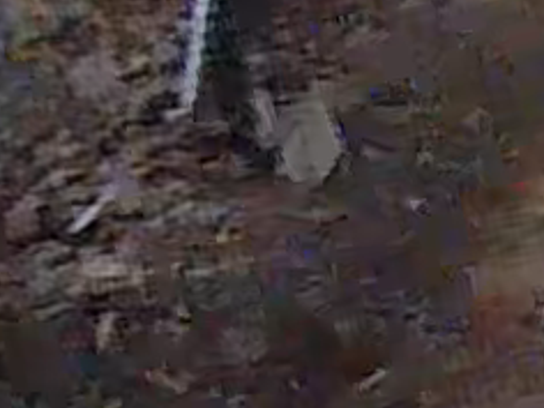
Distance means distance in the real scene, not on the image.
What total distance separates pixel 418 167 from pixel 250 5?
12.9cm

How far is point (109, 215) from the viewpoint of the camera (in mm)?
613

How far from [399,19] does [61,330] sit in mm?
247

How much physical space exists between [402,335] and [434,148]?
0.102 meters

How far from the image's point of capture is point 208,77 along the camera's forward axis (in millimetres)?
664

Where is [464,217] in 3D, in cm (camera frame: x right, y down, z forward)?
(9.1, 0.6, 61.8)

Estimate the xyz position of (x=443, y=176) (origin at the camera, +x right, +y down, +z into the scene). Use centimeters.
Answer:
(8.2, -1.3, 62.7)

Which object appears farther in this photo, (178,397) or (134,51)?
(134,51)

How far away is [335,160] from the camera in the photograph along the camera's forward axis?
62.6cm

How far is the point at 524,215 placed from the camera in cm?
62.3

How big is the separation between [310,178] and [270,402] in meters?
0.111

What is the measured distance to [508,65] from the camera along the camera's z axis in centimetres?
66.8

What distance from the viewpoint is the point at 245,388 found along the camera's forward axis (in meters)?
0.572

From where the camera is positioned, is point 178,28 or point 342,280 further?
point 178,28

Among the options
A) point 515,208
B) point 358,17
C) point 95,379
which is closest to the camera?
point 95,379

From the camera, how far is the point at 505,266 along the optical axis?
60.8 cm

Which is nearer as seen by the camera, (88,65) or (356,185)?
(356,185)

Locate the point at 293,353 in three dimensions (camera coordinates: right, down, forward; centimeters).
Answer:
(1.0, 6.6, 57.7)

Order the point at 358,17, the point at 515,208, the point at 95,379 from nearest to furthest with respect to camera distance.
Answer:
the point at 95,379 → the point at 515,208 → the point at 358,17

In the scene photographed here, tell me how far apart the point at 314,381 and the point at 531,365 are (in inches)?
3.85

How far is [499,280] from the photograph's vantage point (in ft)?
1.980

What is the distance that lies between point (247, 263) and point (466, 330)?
0.337ft

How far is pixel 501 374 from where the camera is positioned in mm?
578
